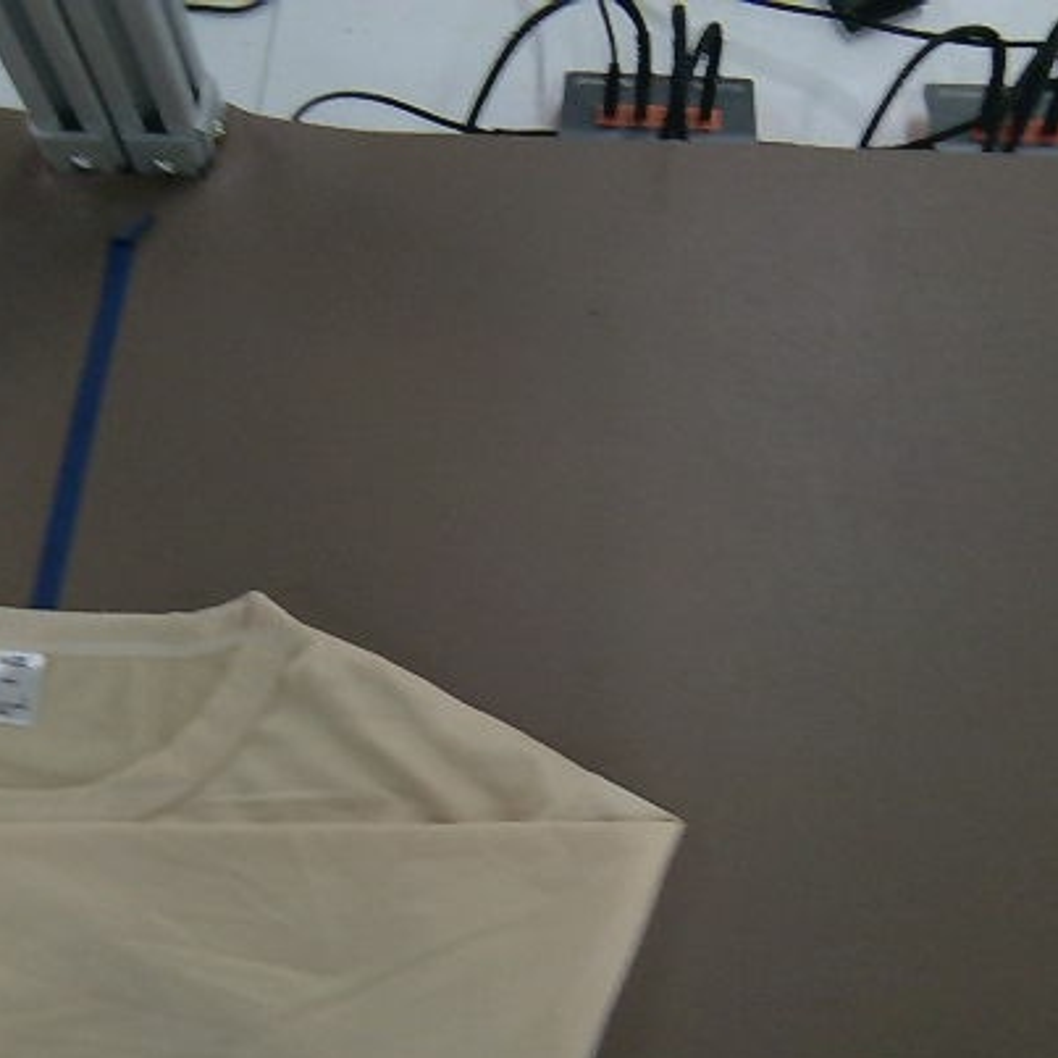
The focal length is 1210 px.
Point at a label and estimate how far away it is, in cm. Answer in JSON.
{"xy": [9, 676], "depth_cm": 42.0}
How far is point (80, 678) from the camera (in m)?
0.419
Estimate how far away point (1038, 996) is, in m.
0.375
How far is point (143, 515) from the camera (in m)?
0.437
